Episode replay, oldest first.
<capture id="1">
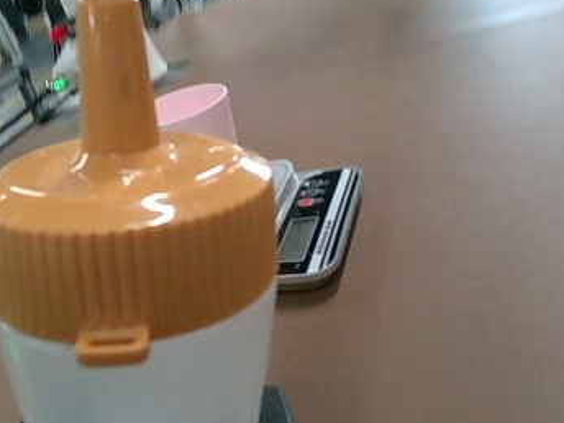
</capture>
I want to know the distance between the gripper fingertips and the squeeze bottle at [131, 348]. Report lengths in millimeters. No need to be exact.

Approximately 89 mm.

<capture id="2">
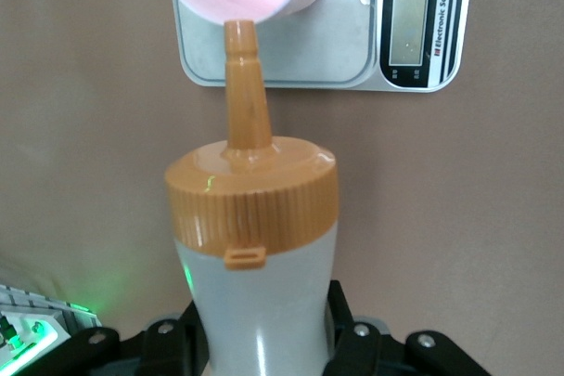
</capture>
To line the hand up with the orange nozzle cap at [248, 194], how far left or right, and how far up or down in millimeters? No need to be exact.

Adjust 1 mm to the left and 64 mm up.

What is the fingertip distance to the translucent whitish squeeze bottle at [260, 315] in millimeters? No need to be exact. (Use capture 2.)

I estimate 73 mm.

